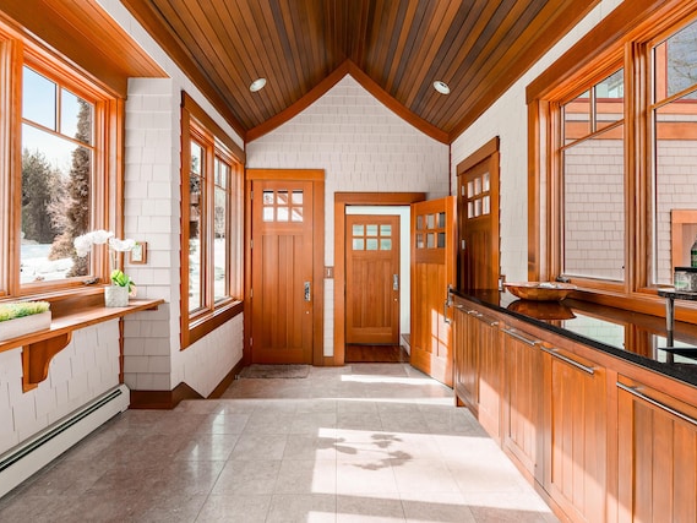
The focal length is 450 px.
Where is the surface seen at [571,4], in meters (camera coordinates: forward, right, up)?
(2.78, 1.40, 1.61)

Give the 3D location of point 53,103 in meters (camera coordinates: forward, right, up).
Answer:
(2.83, -1.82, 0.97)

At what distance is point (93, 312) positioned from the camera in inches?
112

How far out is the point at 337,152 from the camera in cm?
576

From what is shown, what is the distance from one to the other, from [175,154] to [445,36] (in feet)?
7.93

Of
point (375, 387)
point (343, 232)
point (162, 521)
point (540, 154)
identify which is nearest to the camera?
point (162, 521)

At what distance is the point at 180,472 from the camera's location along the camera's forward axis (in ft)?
8.33

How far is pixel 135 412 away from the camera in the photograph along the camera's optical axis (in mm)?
3439

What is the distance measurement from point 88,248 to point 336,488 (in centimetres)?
217

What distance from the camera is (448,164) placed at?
19.1 ft

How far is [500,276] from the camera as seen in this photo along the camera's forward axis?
4.11m

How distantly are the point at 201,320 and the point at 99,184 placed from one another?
147 cm

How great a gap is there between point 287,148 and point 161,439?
3.83 m

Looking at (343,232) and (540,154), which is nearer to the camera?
(540,154)

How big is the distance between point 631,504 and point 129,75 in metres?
3.91

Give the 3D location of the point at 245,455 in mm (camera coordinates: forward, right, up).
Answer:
(2756, -623, -1175)

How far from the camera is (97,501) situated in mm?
2248

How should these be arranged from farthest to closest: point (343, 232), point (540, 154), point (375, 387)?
point (343, 232)
point (375, 387)
point (540, 154)

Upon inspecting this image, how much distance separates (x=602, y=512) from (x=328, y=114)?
5.12 m

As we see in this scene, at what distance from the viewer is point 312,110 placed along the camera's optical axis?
575cm

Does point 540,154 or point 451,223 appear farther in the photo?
point 451,223

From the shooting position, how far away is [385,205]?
5758 millimetres

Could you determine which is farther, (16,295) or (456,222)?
(456,222)
